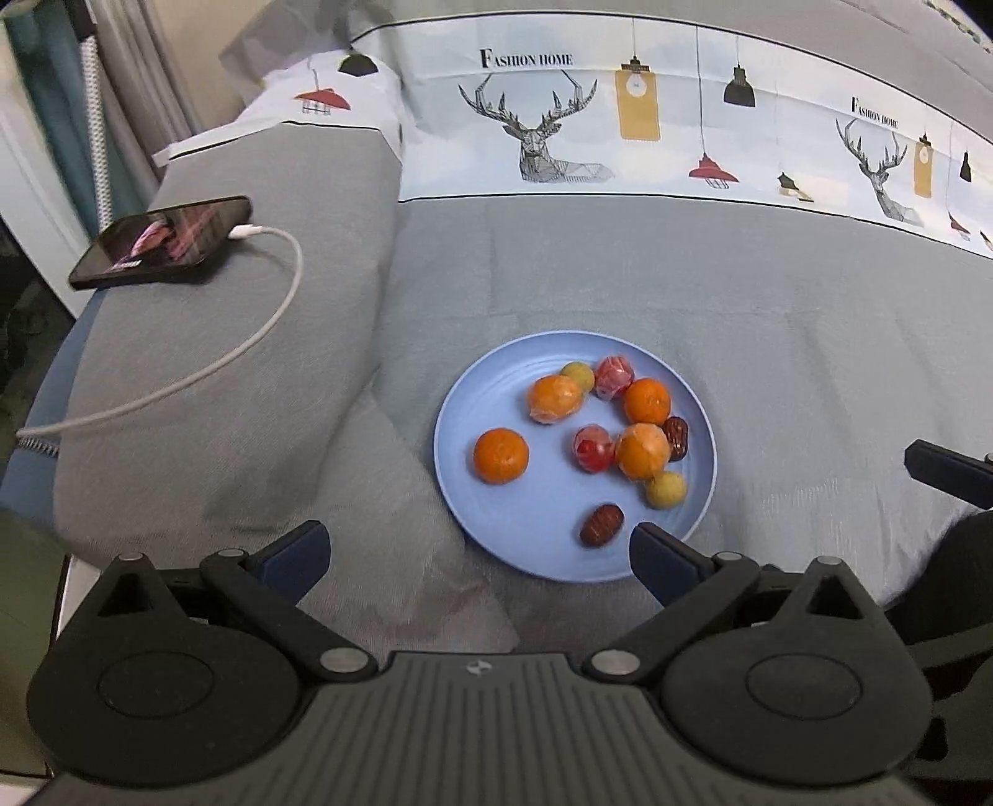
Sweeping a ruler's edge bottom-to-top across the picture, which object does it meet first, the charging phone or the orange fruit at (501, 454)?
the orange fruit

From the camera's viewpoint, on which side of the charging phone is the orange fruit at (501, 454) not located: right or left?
left

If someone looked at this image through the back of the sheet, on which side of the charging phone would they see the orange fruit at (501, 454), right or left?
left

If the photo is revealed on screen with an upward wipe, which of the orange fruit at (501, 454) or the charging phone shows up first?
the orange fruit

